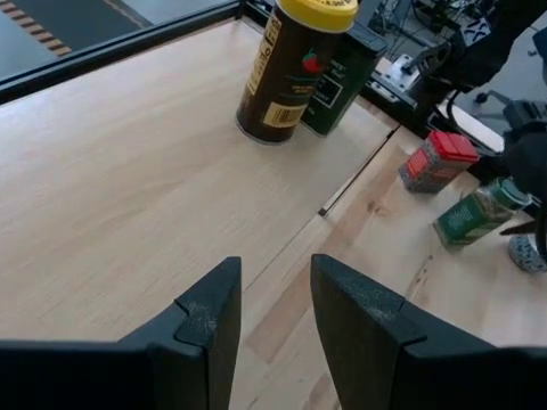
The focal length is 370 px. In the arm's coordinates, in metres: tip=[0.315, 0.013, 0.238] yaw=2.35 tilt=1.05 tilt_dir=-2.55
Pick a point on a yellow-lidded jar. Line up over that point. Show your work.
Yellow-lidded jar: at (293, 66)
Where the gripper would land: (199, 363)
Error right in the picture ≈ 0.034 m
Error up in the picture ≈ 0.167 m
Picture right, in the arm's axes = (cos(yaw), sin(yaw)) = (cos(2.35), sin(2.35)) = (-0.703, 0.711)
Picture up, in the arm's axes = (-sin(yaw), cos(yaw)) = (-0.711, -0.703)
Move = error right × picture right + error up × picture up = 0.034 × (-0.703, 0.711) + 0.167 × (-0.711, -0.703) = (-0.143, -0.093) m
Goal = tip + move = (0.315, 0.013) + (-0.143, -0.093) = (0.172, -0.080) m
Distance to move = √((-0.143)² + (-0.093)²) = 0.171 m
Lined up before moving (within 0.02 m)? 0.171 ≥ 0.02, so no
